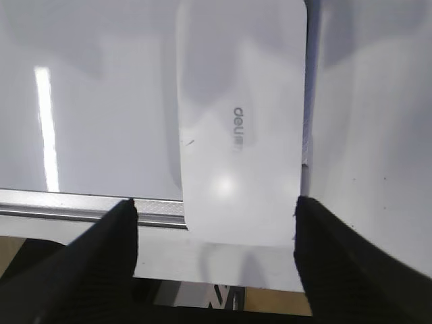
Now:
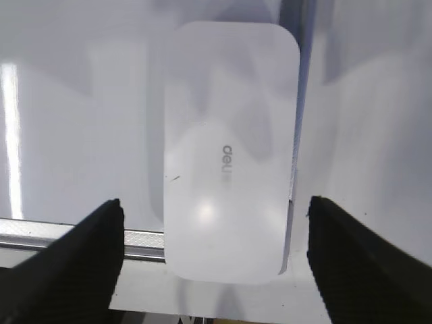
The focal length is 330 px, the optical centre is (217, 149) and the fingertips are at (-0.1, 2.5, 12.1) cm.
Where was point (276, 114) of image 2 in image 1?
[285, 76]
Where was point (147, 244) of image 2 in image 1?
[169, 212]
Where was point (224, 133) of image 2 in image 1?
[234, 96]
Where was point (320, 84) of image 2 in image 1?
[331, 63]
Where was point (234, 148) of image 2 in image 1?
[245, 111]
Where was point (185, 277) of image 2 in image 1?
[208, 241]
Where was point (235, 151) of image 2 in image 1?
[246, 113]
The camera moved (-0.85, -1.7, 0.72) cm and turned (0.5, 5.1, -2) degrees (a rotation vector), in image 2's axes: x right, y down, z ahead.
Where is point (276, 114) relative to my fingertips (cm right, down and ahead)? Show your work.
Match in image 1: (285, 76)
Lens distortion: small
Corrected for the turn = (285, 76) rotated by (-0.5, -5.1, 2) degrees = (257, 82)
Parallax in y = 82 - 114 = -32 px
Pixels from centre = 82 - 149 = -67 px
Depth = (focal length * move down - pixels from centre * move ahead) / parallax = (330 * (-1.7) - (-67) * 0.72) / (-32) = (-561 - (-48.24)) / (-32) = -512.76 / (-32) = 16.0 cm
Right of the camera = (x - centre x) * depth / focal length = (276 - 217) * 16.0 / 330 = 2.9 cm
Down from the camera = (y - centre y) * depth / focal length = (114 - 149) * 16.0 / 330 = -1.7 cm
Offset = (right, down, depth) - fingertips = (2.9, -1.7, 16.0) - (-0.1, 2.5, 12.1) = (3.0, -4.2, 3.9) cm
Between the fingers? no
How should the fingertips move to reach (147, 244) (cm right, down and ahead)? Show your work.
Match in image 1: (169, 212)
Lens distortion: small
Corrected for the turn = (169, 212) rotated by (-0.5, -5.1, 2) degrees = (136, 214)
Parallax in y = 214 - 244 = -30 px
Pixels from centre = 214 - 149 = 65 px
Depth = (focal length * move down - pixels from centre * move ahead) / parallax = (330 * (-1.7) - 65 * 0.72) / (-30) = (-561 - 46.8) / (-30) = -607.8 / (-30) = 20.3 cm
Right of the camera = (x - centre x) * depth / focal length = (147 - 217) * 20.3 / 330 = -4.3 cm
Down from the camera = (y - centre y) * depth / focal length = (244 - 149) * 20.3 / 330 = 5.8 cm
Offset = (right, down, depth) - fingertips = (-4.3, 5.8, 20.3) - (-0.1, 2.5, 12.1) = (-4.2, 3.3, 8.2) cm
Between the fingers? no
